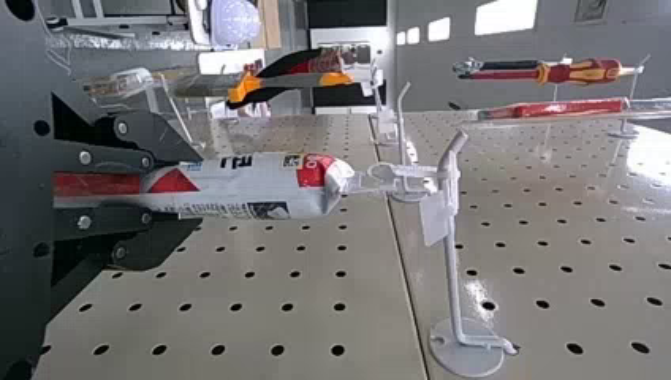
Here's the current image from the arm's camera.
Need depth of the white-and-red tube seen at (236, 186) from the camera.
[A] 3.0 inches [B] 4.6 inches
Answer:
B
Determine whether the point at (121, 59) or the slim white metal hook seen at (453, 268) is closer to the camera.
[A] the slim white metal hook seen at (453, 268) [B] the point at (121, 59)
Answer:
A
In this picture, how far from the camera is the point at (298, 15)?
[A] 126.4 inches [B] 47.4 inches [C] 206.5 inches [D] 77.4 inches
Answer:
C
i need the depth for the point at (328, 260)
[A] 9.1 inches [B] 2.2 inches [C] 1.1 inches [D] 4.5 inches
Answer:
A
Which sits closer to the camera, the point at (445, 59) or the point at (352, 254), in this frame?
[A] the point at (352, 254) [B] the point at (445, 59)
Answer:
A
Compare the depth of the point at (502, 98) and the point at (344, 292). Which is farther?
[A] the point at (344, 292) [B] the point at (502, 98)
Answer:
B
